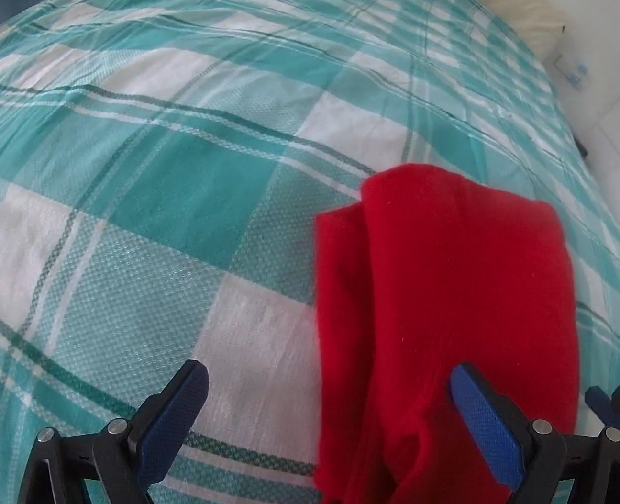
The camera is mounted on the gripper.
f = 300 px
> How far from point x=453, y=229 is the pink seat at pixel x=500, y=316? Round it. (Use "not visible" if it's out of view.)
not visible
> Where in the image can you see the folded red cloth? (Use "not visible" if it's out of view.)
x=447, y=325
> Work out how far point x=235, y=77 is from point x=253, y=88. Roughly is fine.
about 23 millimetres
